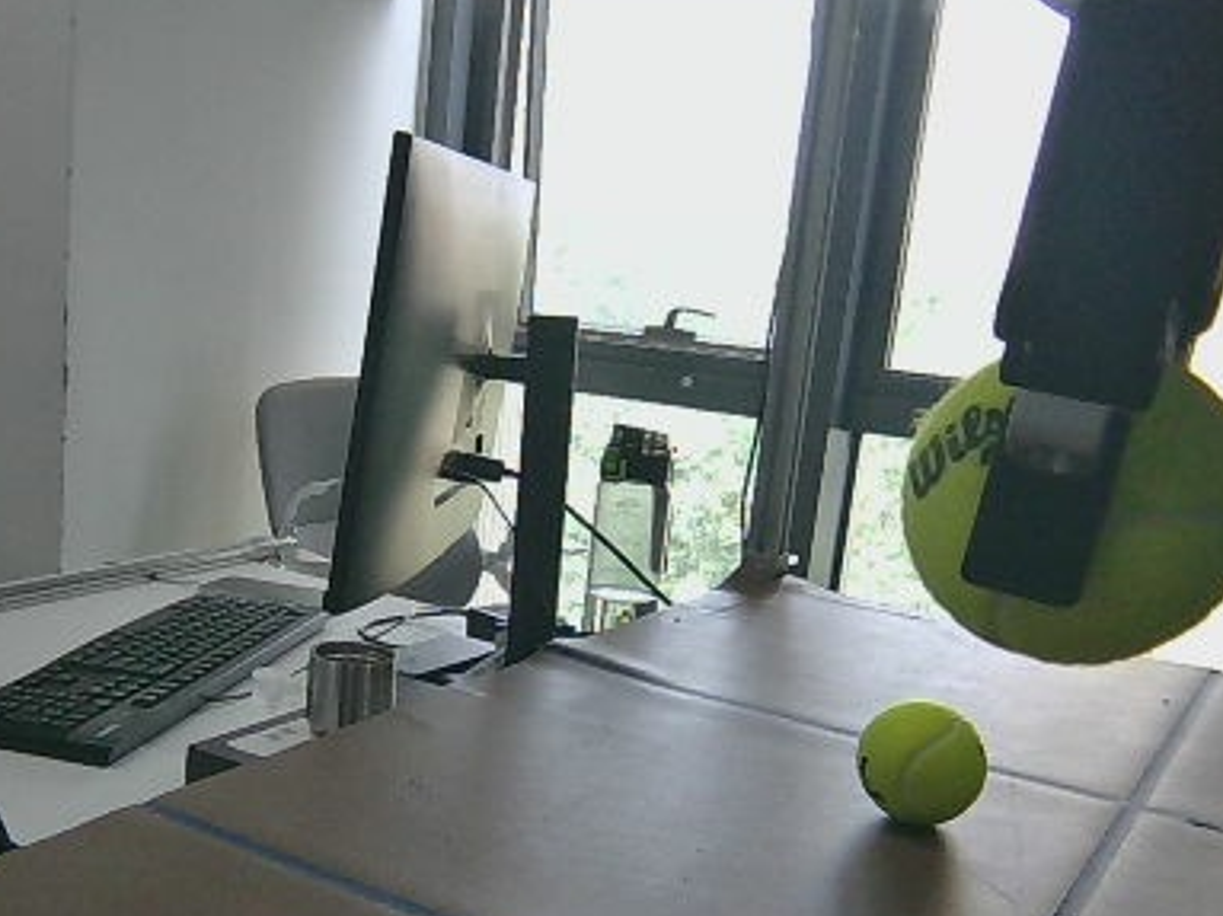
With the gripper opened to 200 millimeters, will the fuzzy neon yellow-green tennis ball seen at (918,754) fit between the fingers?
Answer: Yes
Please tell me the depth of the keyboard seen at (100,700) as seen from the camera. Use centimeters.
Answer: 114.9 centimeters
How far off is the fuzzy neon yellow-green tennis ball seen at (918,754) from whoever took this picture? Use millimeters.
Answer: 780 millimeters
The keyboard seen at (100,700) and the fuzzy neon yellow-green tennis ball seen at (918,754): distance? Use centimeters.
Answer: 63.8 centimeters
